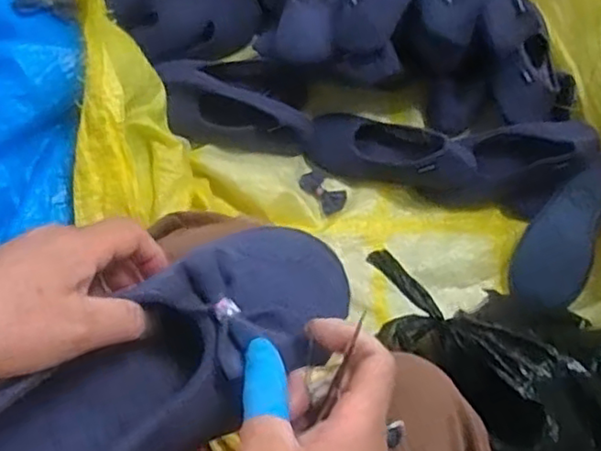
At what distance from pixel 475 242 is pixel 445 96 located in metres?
0.23

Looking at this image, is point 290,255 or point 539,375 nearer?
point 290,255

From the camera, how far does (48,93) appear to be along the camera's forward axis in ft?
2.51

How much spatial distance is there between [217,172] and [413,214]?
0.976 feet

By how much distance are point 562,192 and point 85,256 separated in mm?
740

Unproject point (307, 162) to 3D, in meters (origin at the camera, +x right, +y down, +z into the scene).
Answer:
(0.011, -0.095, 0.957)

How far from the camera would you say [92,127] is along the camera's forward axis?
71.2 centimetres

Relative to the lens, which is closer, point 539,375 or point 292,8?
point 539,375

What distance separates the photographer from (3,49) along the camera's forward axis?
74.8cm

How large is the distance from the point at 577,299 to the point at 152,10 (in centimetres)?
76.2

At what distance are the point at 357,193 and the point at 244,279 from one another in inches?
24.72

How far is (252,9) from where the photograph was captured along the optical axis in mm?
1013

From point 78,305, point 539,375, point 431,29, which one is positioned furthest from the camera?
point 431,29

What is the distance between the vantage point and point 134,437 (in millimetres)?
299

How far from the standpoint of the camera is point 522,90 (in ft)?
2.93

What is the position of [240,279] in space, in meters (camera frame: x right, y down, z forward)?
(-0.032, 0.028, 0.334)

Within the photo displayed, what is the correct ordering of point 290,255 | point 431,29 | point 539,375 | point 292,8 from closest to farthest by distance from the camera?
point 290,255
point 539,375
point 431,29
point 292,8

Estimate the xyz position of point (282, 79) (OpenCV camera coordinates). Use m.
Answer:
(-0.028, -0.228, 0.989)

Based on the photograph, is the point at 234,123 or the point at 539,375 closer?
the point at 539,375

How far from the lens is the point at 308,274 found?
0.36m

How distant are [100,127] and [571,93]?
699 mm

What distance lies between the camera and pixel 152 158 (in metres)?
0.86

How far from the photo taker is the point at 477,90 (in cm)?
95.3
